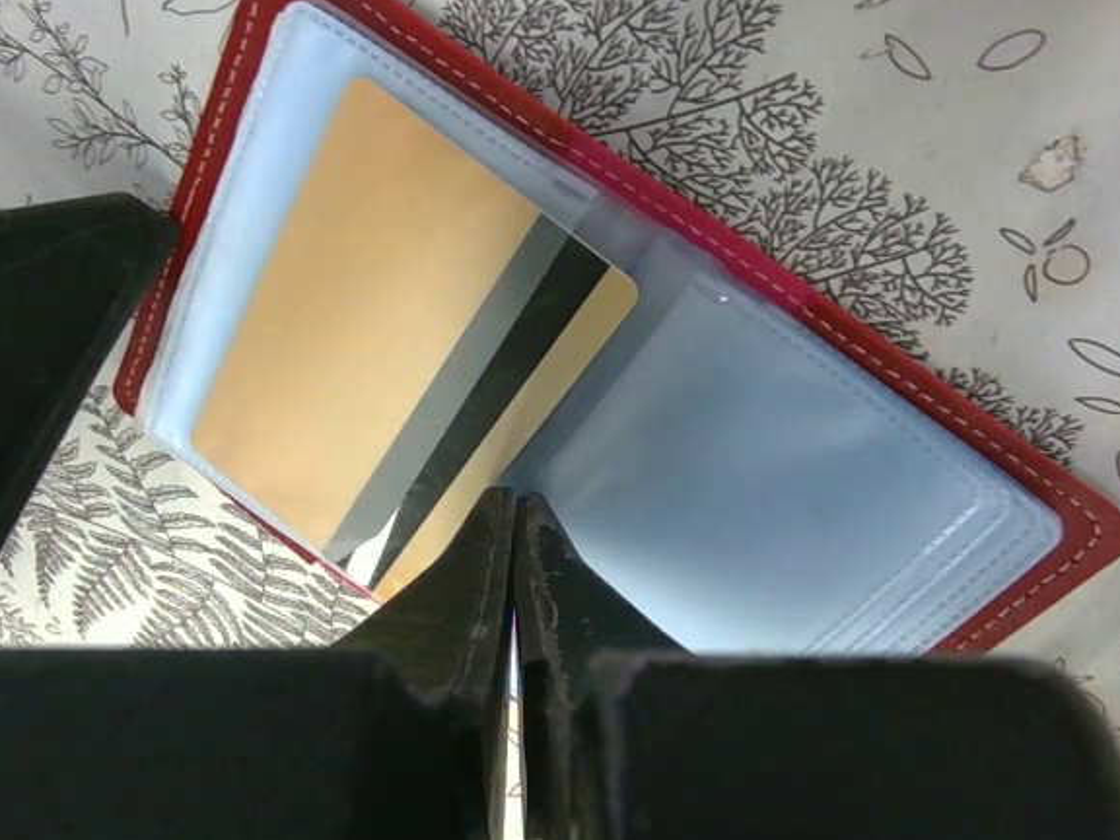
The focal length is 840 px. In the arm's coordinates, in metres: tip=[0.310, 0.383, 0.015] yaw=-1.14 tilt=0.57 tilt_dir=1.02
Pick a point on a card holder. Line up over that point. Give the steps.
Card holder: pixel (811, 510)
Where the gripper would land: (531, 487)
Error right in the picture ≈ 0.049 m
Error up in the picture ≈ 0.006 m (measured in the arm's xy plane; from this camera angle, the point appears below the landing spot)
Picture right, in the arm's axes = (cos(yaw), sin(yaw)) = (cos(-1.14), sin(-1.14)) = (0.418, -0.909)
Picture up, in the arm's axes = (-sin(yaw), cos(yaw)) = (0.909, 0.418)
Move = error right × picture right + error up × picture up = 0.049 × (0.418, -0.909) + 0.006 × (0.909, 0.418) = (0.026, -0.042) m
New position = tip + move = (0.310, 0.383) + (0.026, -0.042) = (0.336, 0.341) m
Length of the move = √(0.026² + (-0.042)²) = 0.049 m
Lined up before the move (within 0.02 m)? 0.049 ≥ 0.02, so no
